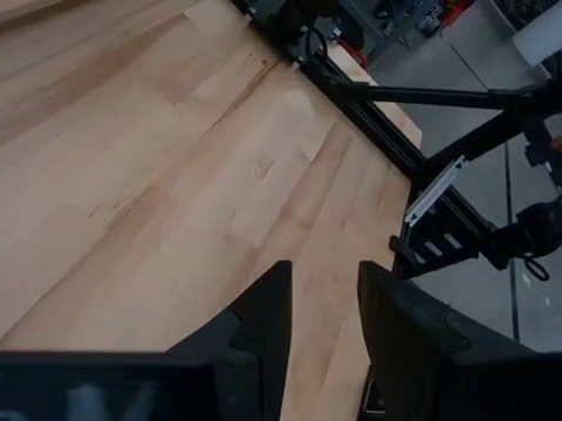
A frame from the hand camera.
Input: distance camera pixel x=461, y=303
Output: Maybe 217.4 centimetres.
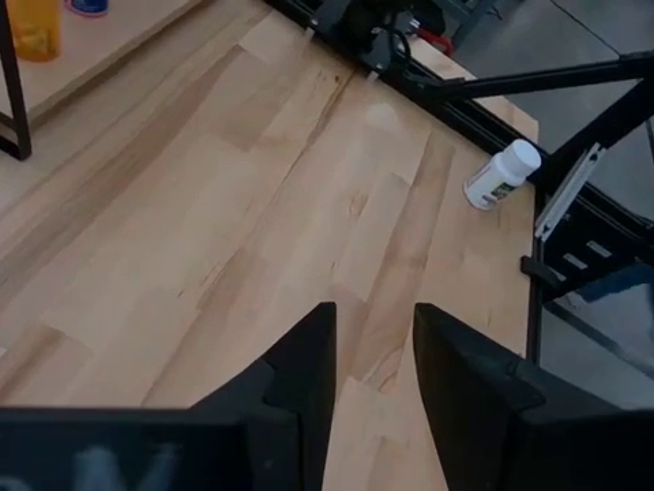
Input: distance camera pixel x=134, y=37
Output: Maybe 42.5 centimetres.
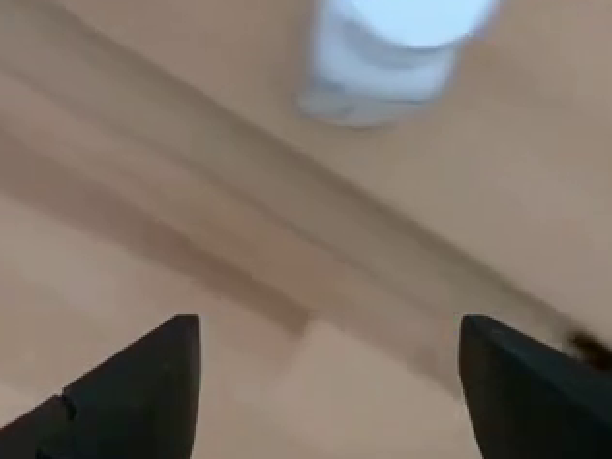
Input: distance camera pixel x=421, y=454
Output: Maybe 27.8 centimetres.
